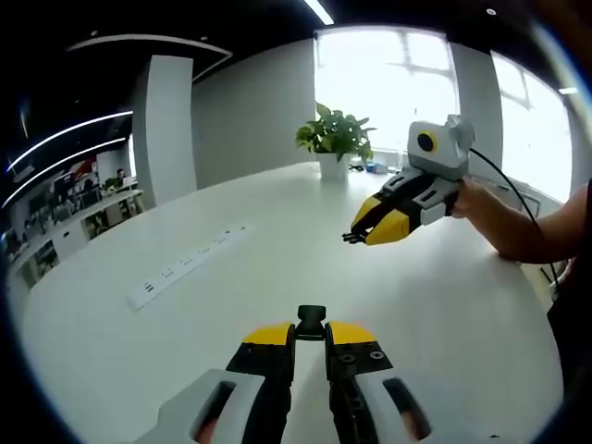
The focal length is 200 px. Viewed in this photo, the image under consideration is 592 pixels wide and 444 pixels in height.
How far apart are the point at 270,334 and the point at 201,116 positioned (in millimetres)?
3518

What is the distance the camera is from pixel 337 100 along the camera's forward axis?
6.653 feet

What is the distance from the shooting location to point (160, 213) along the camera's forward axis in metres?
0.549

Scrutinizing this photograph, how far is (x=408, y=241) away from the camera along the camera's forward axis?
0.332m

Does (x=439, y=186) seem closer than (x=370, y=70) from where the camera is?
Yes

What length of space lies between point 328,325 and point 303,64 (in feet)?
9.274

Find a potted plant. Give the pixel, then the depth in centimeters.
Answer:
[333,143], 73.9 centimeters

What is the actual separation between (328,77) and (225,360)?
9.137 ft

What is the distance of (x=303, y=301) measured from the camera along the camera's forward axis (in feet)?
0.708

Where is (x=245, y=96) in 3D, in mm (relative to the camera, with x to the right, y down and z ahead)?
(-838, -1919, 2201)

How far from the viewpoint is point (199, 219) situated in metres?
0.464

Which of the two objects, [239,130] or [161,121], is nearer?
[161,121]

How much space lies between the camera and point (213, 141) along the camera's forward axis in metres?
2.594

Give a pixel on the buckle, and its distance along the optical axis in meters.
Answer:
(311, 318), 0.116 meters

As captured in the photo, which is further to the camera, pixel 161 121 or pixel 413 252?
pixel 161 121

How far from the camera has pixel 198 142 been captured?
2678mm

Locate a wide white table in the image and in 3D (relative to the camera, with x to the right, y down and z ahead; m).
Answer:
(435, 305), at (0.158, 0.089, 0.187)

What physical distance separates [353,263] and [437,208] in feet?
0.481

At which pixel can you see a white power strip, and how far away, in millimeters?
(185,268), 268 millimeters

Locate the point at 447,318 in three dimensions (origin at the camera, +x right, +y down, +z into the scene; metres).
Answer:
(0.164, 0.100, 0.165)

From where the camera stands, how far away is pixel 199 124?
2.542 meters
